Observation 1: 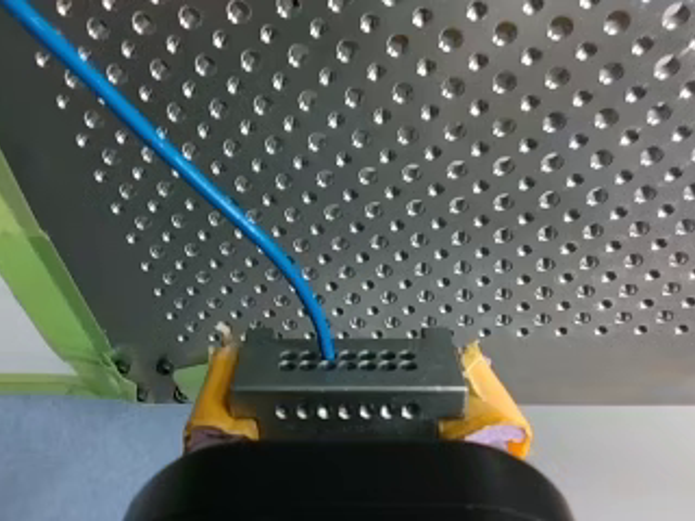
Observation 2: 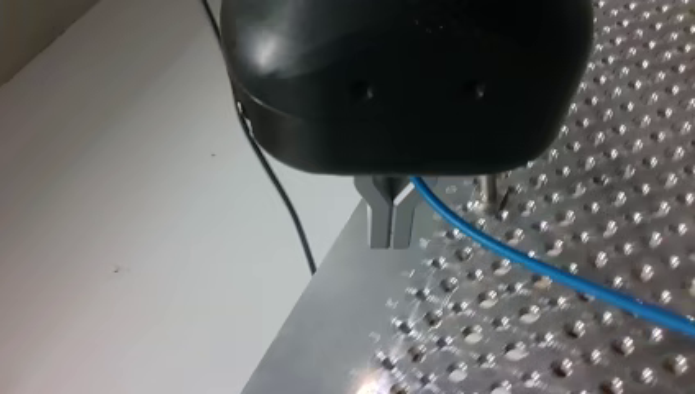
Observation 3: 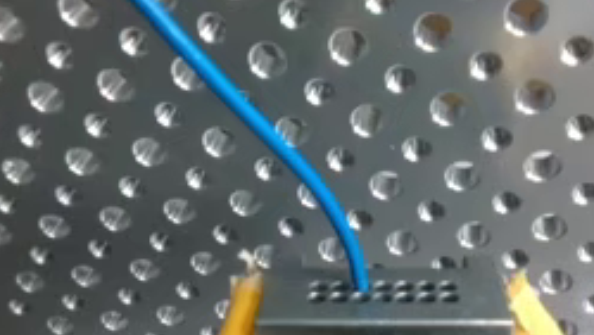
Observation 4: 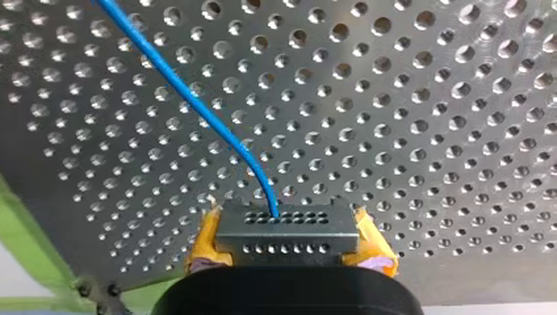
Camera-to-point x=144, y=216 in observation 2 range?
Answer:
About 1.334 metres
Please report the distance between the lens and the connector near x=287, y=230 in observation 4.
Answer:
About 0.115 metres
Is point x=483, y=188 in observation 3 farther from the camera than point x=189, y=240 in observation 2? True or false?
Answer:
False
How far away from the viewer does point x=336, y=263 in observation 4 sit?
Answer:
About 0.116 metres
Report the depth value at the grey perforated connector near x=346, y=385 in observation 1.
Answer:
About 0.113 metres
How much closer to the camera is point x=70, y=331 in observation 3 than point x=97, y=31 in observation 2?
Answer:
1.776 metres
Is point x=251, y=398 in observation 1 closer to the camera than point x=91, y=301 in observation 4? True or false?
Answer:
True
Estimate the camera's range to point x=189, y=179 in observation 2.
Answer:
About 1.371 metres
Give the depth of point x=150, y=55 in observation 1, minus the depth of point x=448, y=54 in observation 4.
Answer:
0.075 metres
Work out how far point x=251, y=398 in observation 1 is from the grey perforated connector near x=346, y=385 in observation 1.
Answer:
About 0.017 metres
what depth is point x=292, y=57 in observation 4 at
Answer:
About 0.205 metres
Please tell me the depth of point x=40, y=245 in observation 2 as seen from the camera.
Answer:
About 1.373 metres
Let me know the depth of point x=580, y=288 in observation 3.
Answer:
About 0.194 metres
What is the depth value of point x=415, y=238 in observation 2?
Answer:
About 0.278 metres
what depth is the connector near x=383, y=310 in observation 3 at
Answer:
About 0.115 metres
